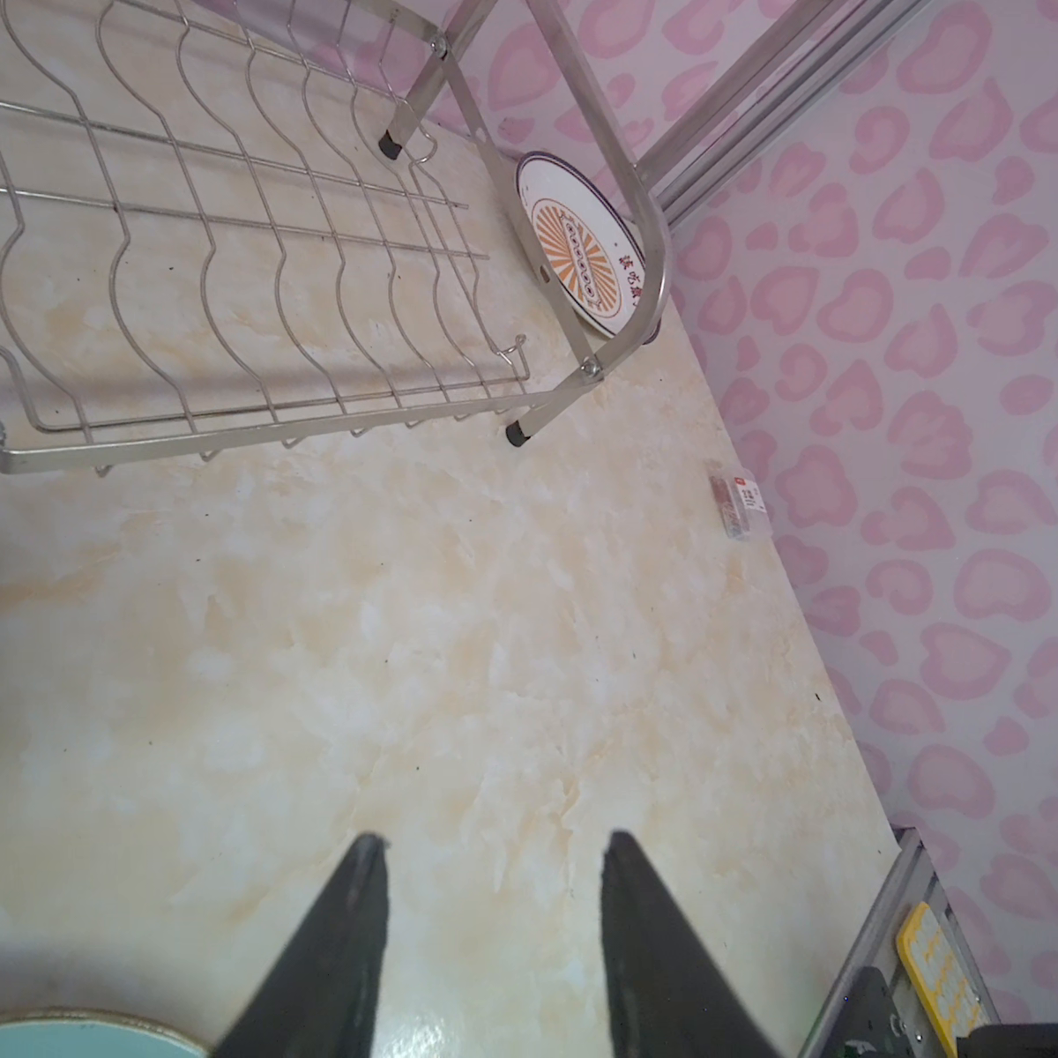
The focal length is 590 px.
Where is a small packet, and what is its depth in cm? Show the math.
Location: (739, 497)
Edges: (729, 466), (752, 539)
Apparent size = sqrt((752 - 729)**2 + (539 - 466)**2) = 77 px
Physical size ~ 7.3 cm
Depth = focal length * physical size / apparent size = 590 * 7.3 / 77 = 55.9 cm
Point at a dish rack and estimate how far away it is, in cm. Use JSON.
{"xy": [269, 306], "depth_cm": 32.4}
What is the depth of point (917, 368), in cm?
60.8
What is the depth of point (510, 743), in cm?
32.5
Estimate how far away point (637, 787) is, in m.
0.38
